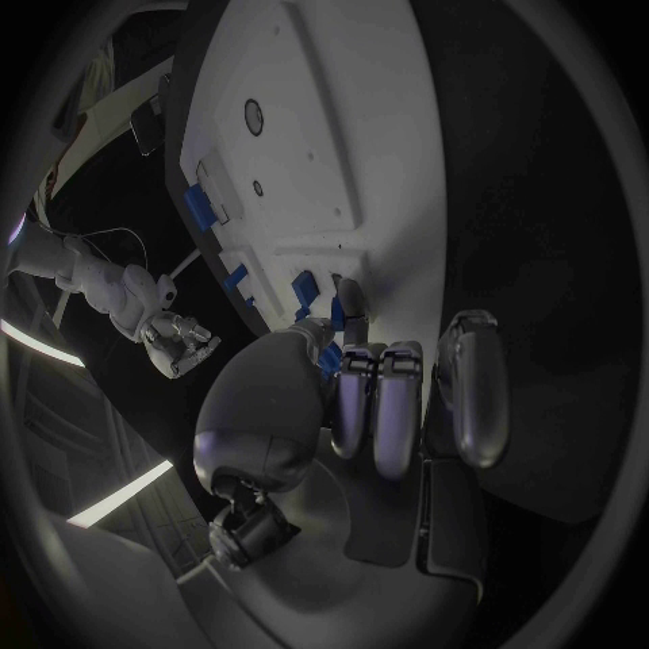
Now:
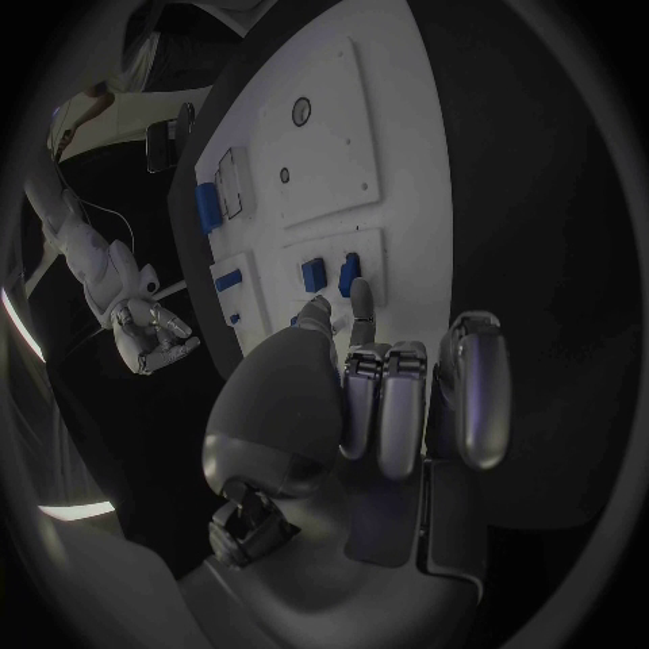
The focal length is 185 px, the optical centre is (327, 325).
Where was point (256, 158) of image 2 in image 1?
[229, 163]
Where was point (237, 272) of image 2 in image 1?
[242, 267]
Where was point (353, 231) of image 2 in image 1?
[335, 251]
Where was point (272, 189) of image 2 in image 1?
[251, 198]
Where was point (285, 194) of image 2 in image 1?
[263, 207]
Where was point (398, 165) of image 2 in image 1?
[376, 181]
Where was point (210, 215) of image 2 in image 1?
[205, 218]
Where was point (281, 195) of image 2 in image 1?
[260, 207]
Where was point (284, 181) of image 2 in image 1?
[259, 194]
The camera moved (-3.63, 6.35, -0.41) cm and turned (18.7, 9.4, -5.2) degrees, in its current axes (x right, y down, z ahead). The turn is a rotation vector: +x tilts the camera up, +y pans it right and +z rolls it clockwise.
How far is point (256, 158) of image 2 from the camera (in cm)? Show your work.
Same point in image 1: (229, 163)
Lens distortion: too large to triangulate
Depth ≈ 17.7 cm
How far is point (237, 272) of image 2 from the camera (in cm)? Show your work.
Same point in image 1: (242, 267)
Lens distortion: too large to triangulate
Depth ≈ 25.3 cm
